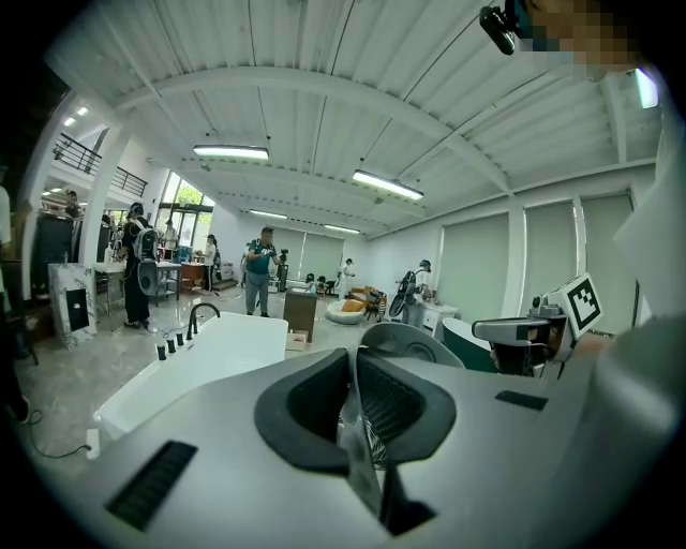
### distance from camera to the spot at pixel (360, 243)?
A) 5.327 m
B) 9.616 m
A)

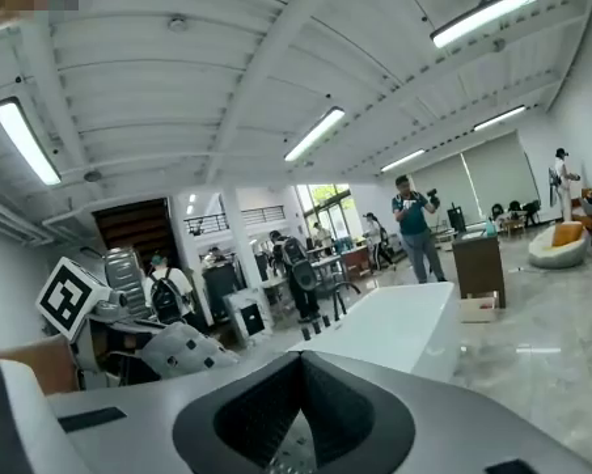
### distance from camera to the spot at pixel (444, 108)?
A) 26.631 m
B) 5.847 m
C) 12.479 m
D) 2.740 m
D)

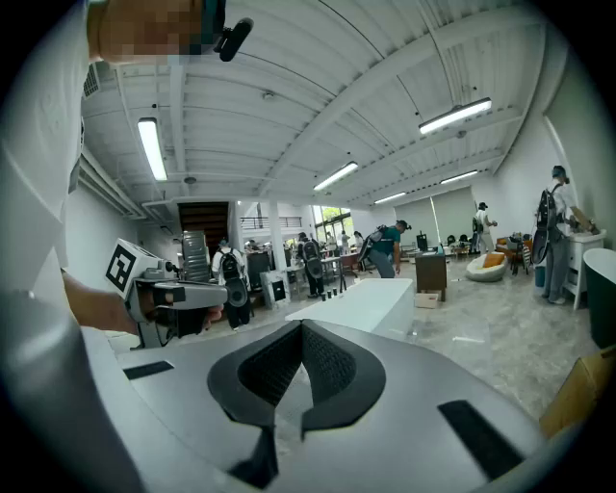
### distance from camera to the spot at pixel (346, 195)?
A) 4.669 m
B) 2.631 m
A)

